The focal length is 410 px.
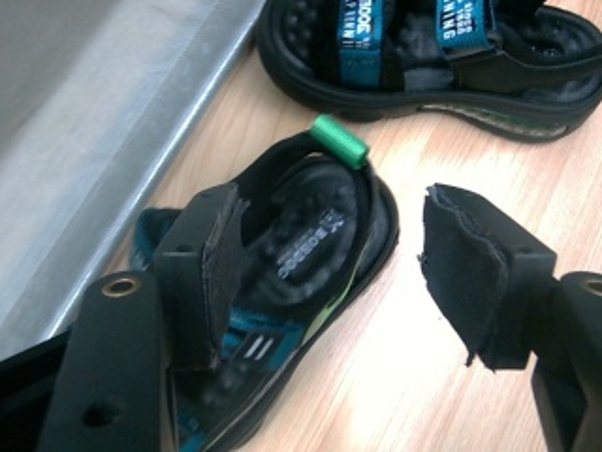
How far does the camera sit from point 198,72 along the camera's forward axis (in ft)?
0.76

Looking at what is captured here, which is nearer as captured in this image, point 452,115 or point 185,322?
point 185,322

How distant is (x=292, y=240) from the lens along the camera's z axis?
0.17 metres

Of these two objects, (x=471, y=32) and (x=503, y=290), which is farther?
(x=471, y=32)

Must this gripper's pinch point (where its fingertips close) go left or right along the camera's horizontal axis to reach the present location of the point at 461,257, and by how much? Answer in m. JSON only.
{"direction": "right", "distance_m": 0.030}

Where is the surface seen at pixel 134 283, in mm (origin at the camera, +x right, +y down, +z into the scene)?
(-31, 11, 76)

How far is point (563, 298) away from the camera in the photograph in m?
0.07

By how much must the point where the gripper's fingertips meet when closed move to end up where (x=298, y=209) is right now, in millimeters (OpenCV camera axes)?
(-7, -2, 66)

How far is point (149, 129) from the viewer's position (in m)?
0.22

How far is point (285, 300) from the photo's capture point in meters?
0.17

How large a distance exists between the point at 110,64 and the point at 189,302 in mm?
204

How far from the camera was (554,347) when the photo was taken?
7.3cm

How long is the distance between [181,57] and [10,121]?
0.10 m

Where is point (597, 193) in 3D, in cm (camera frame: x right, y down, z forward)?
(17.0, -1.9, 23.0)

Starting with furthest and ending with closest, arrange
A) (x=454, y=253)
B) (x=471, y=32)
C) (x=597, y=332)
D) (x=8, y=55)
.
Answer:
(x=8, y=55) > (x=471, y=32) > (x=454, y=253) > (x=597, y=332)

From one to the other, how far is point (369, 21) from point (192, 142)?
11.0 cm

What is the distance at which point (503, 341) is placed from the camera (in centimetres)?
8.1

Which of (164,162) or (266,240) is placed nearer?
(266,240)

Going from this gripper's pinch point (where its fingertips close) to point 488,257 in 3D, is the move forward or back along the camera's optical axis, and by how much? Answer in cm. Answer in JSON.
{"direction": "back", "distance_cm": 2.7}

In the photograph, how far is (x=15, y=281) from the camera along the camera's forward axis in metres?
0.21

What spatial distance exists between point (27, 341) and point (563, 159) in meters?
0.30

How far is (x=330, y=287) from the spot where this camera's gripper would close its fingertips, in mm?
67

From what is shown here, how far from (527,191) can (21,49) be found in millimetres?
296

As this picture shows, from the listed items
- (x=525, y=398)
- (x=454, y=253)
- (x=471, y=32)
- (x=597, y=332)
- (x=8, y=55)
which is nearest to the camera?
(x=597, y=332)

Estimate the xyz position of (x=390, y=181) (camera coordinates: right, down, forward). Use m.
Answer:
(0.050, -0.025, 0.226)

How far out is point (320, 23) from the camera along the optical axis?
20.8 centimetres

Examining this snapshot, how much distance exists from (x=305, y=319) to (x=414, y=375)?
0.08 meters
